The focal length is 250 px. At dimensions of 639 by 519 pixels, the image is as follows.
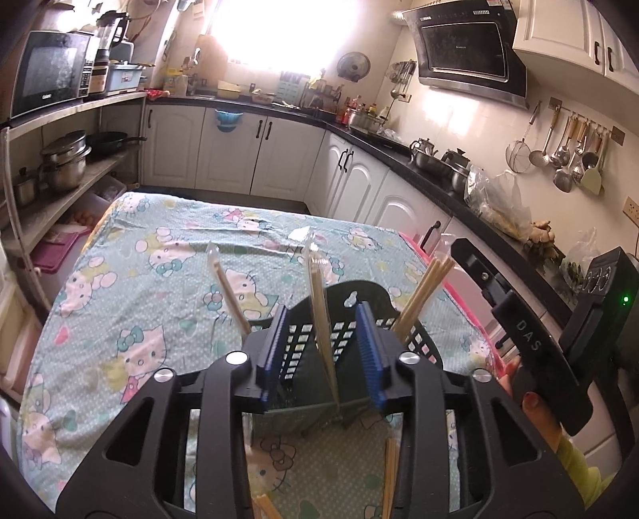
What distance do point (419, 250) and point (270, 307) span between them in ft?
1.61

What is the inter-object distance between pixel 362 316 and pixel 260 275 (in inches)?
12.21

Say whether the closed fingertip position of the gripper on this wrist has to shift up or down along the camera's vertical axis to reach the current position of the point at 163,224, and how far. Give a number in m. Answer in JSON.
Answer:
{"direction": "up", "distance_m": 0.093}

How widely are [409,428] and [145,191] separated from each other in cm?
180.6

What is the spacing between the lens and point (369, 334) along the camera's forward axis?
0.312 ft

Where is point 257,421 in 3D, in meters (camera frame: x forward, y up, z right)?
(0.142, -0.119, -0.044)

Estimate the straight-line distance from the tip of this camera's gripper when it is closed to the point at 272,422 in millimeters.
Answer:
103

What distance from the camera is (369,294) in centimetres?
20.3

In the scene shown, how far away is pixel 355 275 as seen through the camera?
0.47 m

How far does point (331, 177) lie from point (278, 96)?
980 millimetres

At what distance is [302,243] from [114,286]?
363 mm

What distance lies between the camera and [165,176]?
4.612ft

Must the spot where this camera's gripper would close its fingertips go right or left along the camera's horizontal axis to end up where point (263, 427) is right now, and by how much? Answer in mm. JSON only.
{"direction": "left", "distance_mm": 45}

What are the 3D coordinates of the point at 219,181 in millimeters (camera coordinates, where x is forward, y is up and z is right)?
(1570, 509, -697)

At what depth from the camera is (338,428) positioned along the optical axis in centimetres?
22.8

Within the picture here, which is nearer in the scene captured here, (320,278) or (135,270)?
(320,278)

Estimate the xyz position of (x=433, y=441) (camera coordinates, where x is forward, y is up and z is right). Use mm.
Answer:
(45, -48, 29)

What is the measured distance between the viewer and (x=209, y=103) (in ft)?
3.98

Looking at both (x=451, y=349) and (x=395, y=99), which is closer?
(x=451, y=349)

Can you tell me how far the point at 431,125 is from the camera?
4.486 feet

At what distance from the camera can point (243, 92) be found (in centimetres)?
161.8

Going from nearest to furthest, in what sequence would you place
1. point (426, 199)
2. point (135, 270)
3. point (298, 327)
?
point (298, 327)
point (135, 270)
point (426, 199)

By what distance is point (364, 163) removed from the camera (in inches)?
43.79

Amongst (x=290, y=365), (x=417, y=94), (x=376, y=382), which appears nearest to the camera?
(x=376, y=382)

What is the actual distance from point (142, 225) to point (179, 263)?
0.14 meters

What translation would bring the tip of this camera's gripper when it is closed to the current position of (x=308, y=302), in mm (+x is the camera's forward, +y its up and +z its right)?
(57, -2, -8)

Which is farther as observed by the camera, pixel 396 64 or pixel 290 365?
pixel 396 64
